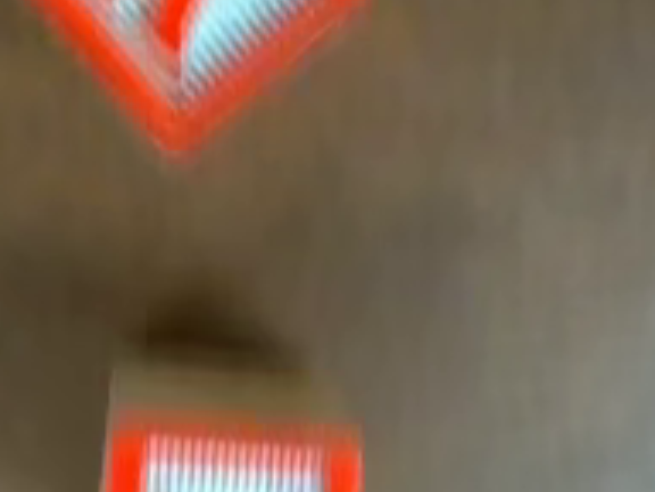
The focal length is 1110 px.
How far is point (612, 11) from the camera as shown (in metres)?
0.159

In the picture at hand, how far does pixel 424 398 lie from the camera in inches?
6.46

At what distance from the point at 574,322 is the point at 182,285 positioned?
0.058 metres

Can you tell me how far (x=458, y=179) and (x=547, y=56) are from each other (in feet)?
0.069

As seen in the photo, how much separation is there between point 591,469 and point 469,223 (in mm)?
43

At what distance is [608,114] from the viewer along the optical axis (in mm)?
161

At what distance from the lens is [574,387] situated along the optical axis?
167 mm

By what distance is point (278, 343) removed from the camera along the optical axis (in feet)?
0.523

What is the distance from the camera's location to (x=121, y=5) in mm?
119

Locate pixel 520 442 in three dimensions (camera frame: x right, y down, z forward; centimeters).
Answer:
(2.9, 2.9, 16.7)

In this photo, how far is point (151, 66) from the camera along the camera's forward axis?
0.395 feet

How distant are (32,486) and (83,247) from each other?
0.036m

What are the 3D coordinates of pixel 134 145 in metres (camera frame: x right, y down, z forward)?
(-0.027, -0.014, 0.152)

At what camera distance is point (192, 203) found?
154 millimetres

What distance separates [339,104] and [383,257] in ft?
0.075

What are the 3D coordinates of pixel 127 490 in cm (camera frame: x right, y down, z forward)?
(-2.4, 2.9, 12.8)

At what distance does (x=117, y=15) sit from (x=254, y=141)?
39mm

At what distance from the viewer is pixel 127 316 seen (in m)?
0.155
